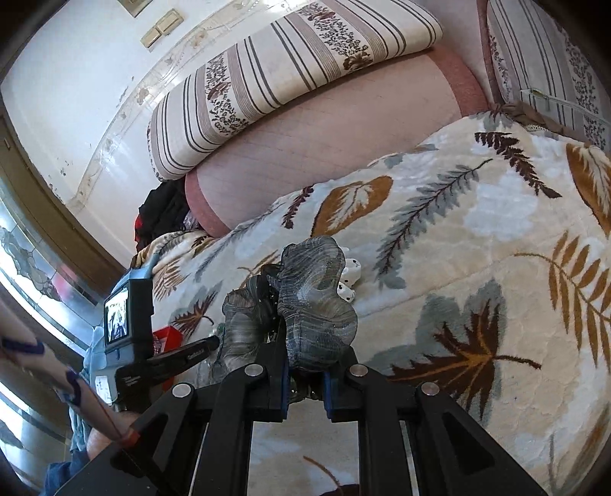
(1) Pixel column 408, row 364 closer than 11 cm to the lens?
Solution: no
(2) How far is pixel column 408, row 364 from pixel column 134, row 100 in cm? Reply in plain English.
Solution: Around 106.5 cm, point to point.
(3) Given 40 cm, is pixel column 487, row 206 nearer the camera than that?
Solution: yes
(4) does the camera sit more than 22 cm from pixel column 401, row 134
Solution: yes
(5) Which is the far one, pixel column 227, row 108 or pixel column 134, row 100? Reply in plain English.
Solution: Pixel column 134, row 100 is more distant.
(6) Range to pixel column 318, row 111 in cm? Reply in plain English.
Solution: Estimated at 39.2 cm.
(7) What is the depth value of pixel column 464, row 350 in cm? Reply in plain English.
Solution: It's about 14.2 cm away.
